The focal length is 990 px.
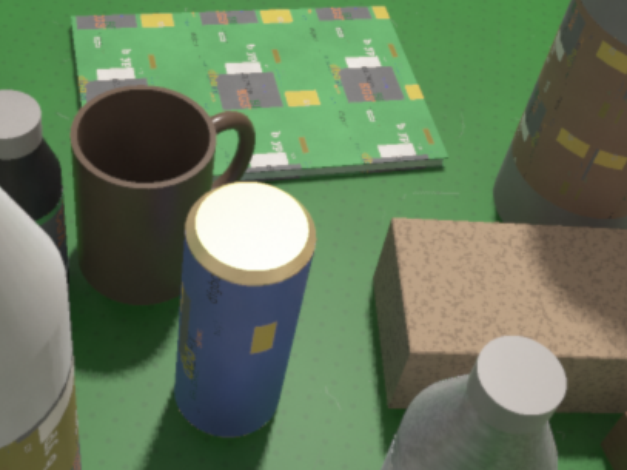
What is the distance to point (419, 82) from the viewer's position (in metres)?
0.67

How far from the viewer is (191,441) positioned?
47.9 cm

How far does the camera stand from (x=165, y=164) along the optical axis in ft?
1.75

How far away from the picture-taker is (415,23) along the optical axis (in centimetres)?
70.9

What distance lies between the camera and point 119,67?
623 millimetres

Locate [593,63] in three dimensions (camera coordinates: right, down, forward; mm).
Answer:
(140, -85, 490)

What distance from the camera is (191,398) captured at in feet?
1.52

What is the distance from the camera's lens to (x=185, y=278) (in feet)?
1.34

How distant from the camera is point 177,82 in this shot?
62.2 centimetres

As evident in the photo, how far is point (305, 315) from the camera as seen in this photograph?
535mm
